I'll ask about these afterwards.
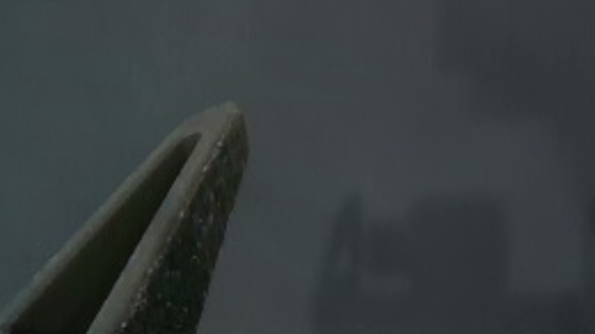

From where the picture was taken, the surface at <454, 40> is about 12.4 inches away.
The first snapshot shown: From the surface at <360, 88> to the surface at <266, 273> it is 3.6 inches.
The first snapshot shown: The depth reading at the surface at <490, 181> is 12.4 inches.
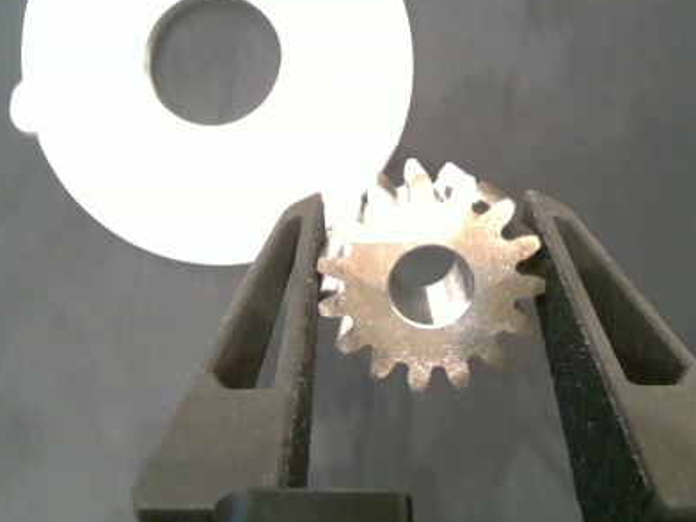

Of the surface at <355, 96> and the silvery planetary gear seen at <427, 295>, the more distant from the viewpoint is the surface at <355, 96>.
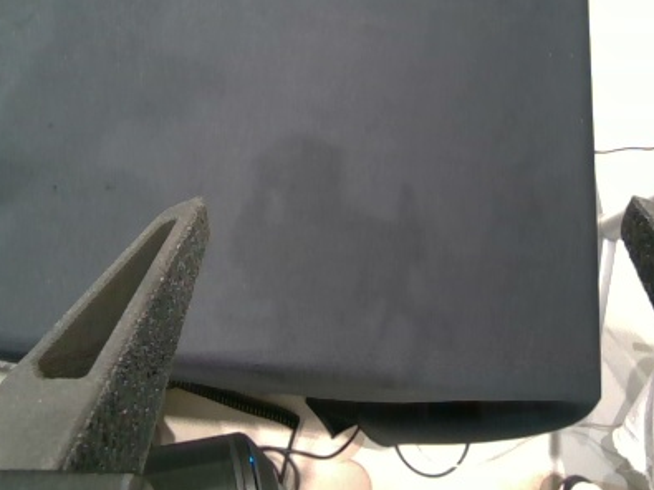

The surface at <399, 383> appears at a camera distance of 14.7 inches.
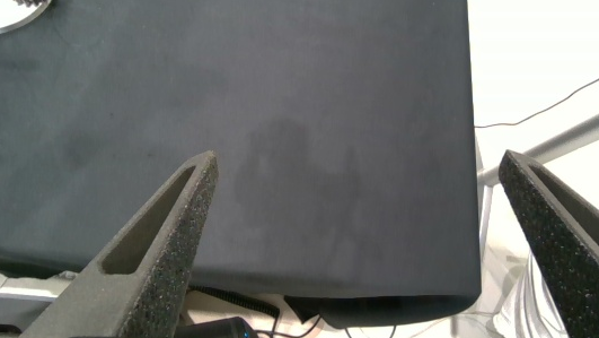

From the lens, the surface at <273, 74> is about 17.0 inches away.
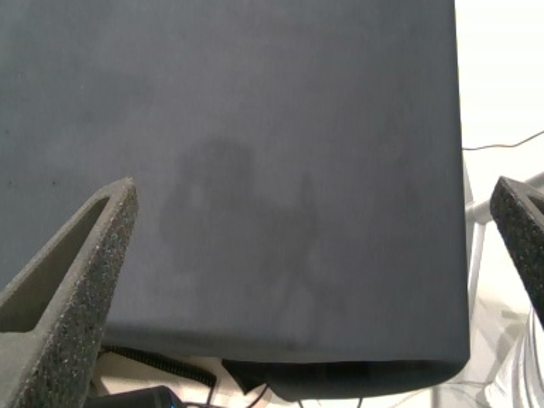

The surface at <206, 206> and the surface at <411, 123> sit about 8.7 inches from each other.
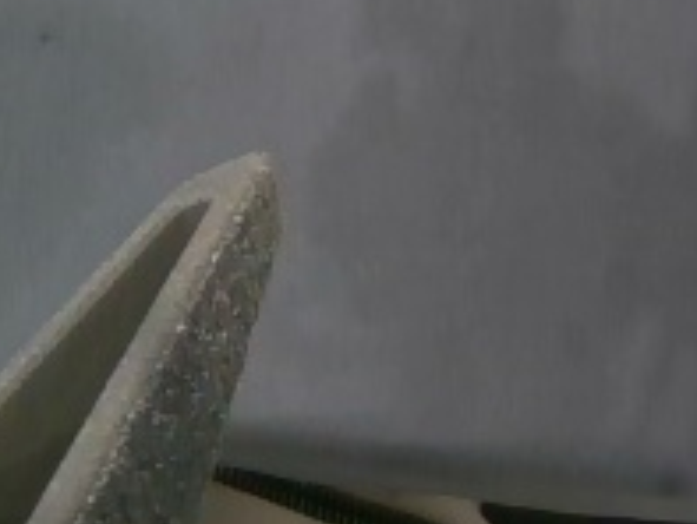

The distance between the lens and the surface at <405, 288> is 13.9 inches.
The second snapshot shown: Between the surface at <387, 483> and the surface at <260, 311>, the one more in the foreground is the surface at <260, 311>.
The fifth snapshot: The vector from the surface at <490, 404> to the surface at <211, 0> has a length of 42.7 inches.
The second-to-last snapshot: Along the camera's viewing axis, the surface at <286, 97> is 17.4 inches out.
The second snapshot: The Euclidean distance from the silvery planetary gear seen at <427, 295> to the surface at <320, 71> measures 4.5 inches.
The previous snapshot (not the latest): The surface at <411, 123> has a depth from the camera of 18.1 inches.
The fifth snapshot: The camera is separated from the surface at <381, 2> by 19.7 inches.
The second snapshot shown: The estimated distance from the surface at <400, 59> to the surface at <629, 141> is 3.4 inches.
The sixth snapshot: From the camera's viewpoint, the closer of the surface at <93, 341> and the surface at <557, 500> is the surface at <93, 341>.
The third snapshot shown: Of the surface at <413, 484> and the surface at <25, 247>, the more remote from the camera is the surface at <413, 484>.
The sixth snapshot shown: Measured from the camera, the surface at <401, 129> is 14.2 inches away.
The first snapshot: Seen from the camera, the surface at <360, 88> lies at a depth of 12.8 inches.
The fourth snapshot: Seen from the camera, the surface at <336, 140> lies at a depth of 16.5 inches.
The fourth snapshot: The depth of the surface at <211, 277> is 14.5 inches.
